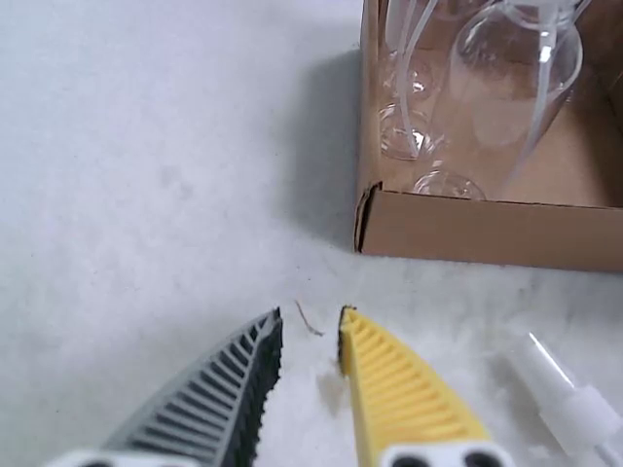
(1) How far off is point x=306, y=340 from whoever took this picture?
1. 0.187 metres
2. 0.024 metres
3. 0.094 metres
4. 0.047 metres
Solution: 1
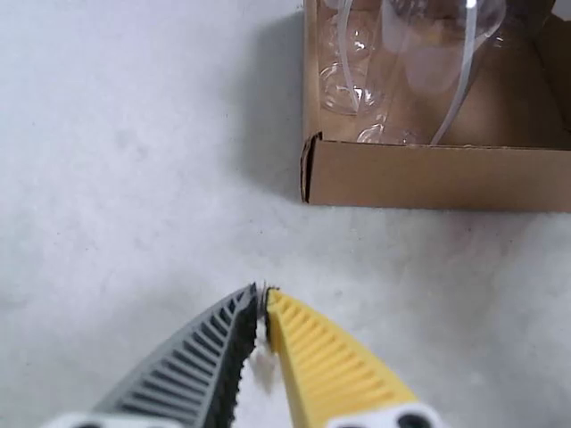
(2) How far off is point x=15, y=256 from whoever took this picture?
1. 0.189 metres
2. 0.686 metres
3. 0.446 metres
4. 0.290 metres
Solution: 1
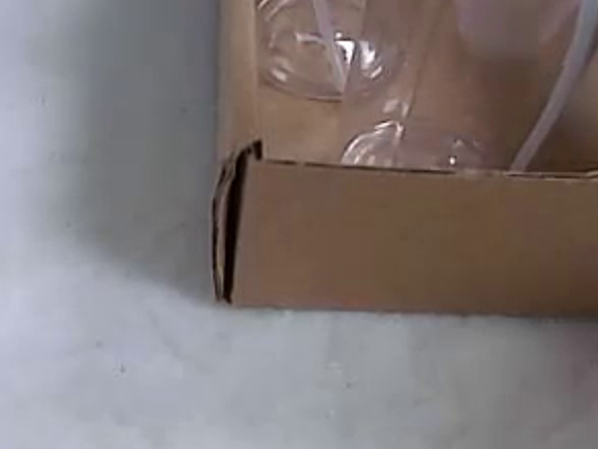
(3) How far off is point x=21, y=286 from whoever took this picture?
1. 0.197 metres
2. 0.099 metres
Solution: 1
